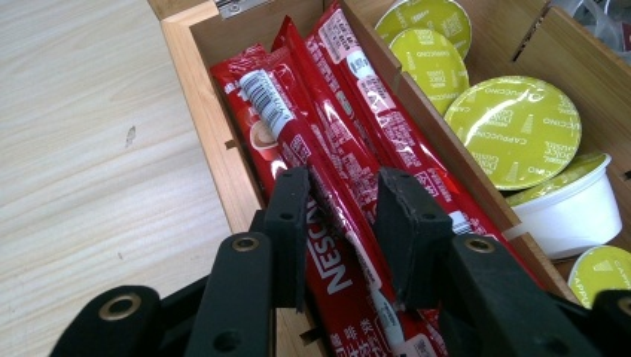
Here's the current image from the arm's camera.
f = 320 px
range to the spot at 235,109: 134 millimetres
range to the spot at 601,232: 120 millimetres
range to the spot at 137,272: 179 millimetres
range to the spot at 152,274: 178 millimetres
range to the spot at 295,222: 71 millimetres
